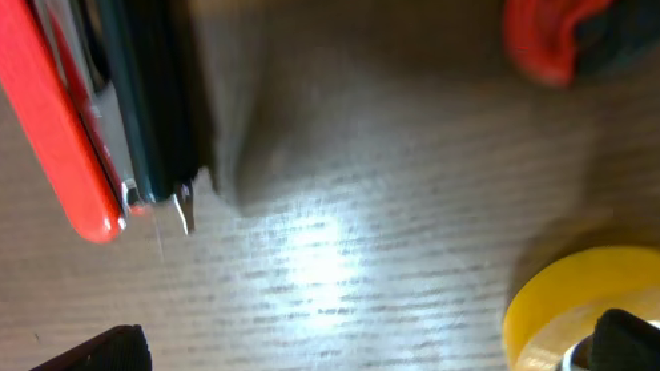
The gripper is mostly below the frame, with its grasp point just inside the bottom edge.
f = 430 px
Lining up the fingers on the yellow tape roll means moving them 7 centimeters to the right and 1 centimeter up.
